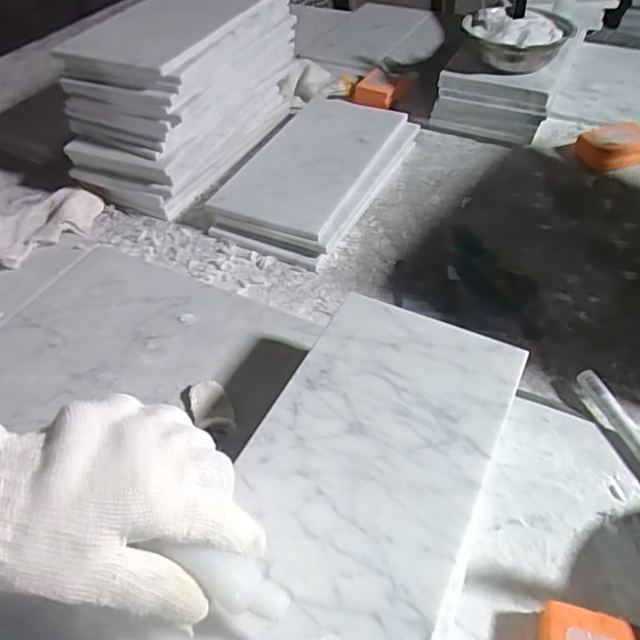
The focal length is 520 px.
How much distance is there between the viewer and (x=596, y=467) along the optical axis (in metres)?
0.421

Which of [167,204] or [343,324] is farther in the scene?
[167,204]

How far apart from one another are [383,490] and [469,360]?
12.7 cm

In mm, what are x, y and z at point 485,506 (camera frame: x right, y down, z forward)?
(127, 143, 403)

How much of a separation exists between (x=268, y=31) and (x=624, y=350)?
0.603 meters

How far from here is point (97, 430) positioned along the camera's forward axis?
0.251 m

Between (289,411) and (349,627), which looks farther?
(289,411)

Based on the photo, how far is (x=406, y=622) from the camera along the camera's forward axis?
0.933ft

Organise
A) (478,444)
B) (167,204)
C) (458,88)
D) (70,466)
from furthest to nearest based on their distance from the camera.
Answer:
1. (458,88)
2. (167,204)
3. (478,444)
4. (70,466)

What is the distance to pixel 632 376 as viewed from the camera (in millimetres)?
494

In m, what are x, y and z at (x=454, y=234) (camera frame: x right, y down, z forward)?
(0.163, -0.103, 0.634)

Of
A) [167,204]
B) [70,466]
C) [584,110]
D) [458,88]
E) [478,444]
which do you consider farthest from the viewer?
[584,110]

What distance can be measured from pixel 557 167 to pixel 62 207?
677mm

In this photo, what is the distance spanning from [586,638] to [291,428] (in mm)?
221

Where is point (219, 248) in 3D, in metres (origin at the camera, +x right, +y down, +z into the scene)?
(-0.122, -0.087, 0.635)

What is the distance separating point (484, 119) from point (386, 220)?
0.251 meters

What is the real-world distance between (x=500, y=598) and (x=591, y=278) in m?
0.379

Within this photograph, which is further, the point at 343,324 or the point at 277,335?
the point at 277,335

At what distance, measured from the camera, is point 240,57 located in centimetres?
67.5

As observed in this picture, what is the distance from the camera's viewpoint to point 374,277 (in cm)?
59.4

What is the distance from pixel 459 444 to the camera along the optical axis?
0.353 m

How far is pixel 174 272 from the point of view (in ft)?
1.982

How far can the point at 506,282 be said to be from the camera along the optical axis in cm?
58.1
